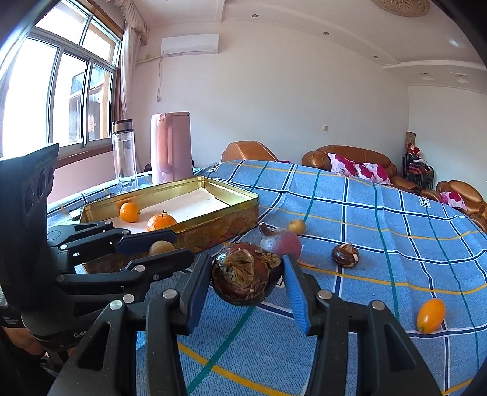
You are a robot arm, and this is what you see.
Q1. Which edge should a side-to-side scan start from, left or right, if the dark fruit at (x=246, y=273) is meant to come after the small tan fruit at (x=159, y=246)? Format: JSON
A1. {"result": "left"}

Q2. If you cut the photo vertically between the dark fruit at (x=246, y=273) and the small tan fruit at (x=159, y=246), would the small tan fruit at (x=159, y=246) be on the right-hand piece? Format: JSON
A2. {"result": "no"}

